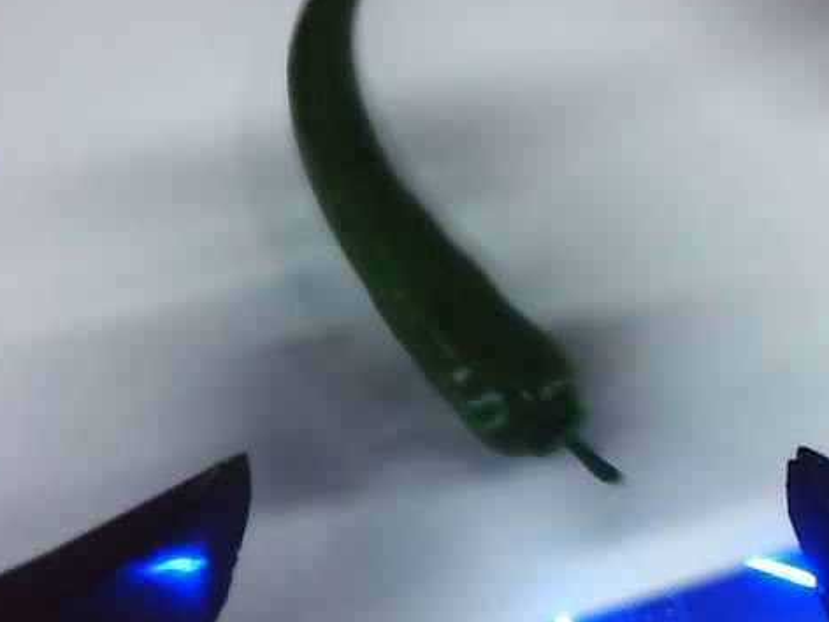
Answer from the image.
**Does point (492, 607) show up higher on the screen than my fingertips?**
No.

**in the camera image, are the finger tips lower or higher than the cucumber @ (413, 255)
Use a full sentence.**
The finger tips are lower in the camera image.

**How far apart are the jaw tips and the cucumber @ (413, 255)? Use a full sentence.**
From the end effector fingertips to the cucumber @ (413, 255) it is 0.085 m.

